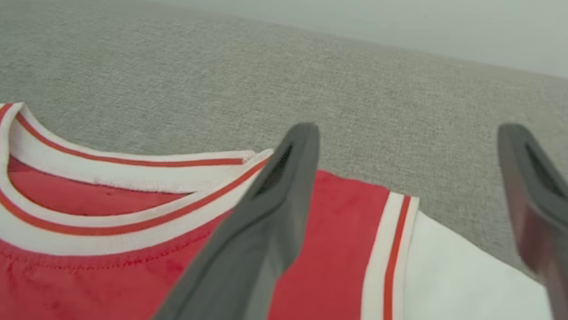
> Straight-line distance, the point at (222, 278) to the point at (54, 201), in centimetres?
18.8
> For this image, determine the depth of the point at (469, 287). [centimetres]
19.6
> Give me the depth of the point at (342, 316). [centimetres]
18.7
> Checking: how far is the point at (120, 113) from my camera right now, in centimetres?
29.8
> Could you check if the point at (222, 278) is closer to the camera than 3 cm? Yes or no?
no
